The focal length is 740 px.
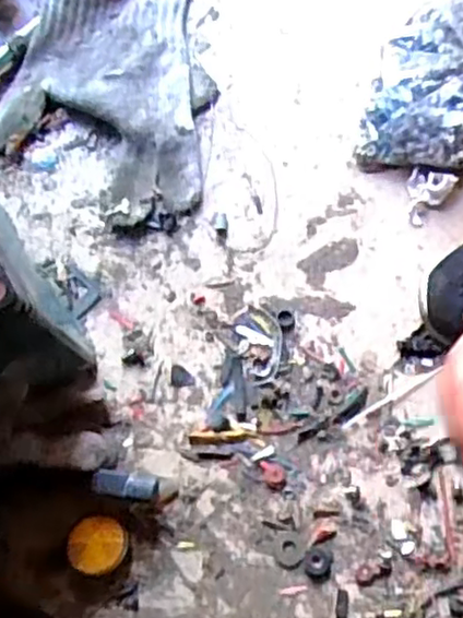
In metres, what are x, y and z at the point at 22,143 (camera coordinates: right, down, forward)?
(-0.155, -0.123, 0.544)

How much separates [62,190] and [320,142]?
193 mm

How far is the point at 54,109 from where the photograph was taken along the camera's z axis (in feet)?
1.792

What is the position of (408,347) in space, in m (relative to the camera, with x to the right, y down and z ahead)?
(0.121, 0.026, 0.501)

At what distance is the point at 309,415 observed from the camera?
0.492 m

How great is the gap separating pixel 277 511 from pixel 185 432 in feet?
0.258

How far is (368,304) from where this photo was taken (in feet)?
1.678

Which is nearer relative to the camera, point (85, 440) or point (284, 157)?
point (85, 440)

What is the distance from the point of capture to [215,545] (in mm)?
477

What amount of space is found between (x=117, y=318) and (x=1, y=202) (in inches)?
4.86

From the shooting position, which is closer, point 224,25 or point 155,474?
point 155,474

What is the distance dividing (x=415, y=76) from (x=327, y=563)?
0.340 m

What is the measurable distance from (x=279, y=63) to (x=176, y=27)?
0.084 meters

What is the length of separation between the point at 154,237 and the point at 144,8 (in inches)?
7.24

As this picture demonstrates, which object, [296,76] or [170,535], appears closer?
[170,535]

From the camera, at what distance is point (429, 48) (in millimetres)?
527

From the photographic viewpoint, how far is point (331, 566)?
469 millimetres

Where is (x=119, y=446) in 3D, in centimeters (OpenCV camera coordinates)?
(-7.4, 9.0, 49.1)

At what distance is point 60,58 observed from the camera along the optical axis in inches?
21.82

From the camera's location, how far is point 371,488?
0.481m

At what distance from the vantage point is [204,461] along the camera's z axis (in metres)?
0.488
